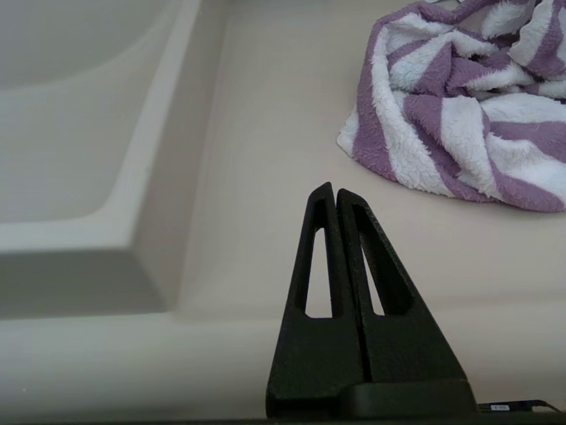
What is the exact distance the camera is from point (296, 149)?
0.872ft

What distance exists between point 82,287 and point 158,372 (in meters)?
0.053

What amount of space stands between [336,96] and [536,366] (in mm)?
224

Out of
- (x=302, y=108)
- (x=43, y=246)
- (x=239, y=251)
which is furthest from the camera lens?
(x=302, y=108)

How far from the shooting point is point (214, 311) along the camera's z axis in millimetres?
196

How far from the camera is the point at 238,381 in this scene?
174 millimetres

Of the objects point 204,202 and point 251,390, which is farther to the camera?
point 204,202

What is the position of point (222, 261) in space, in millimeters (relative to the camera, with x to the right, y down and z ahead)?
(-33, 27, 214)

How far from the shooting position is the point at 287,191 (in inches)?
9.55

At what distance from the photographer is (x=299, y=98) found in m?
0.299

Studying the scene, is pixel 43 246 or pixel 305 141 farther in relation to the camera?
pixel 305 141

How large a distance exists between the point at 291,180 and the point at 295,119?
0.062m

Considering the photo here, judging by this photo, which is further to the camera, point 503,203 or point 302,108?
point 302,108

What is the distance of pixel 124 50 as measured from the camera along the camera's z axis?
1.285 feet

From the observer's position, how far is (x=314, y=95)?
0.302m

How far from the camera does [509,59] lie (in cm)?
24.9

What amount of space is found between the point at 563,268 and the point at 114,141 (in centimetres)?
34.2

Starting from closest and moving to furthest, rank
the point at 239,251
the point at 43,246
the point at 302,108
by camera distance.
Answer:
the point at 43,246 → the point at 239,251 → the point at 302,108

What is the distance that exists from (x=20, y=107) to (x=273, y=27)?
27.1 centimetres

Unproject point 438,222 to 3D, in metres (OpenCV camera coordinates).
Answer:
(0.093, 0.006, 0.220)

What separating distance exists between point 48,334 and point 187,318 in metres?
0.068

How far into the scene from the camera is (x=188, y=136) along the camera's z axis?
239 mm

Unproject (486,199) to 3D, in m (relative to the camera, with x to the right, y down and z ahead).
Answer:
(0.125, -0.008, 0.223)
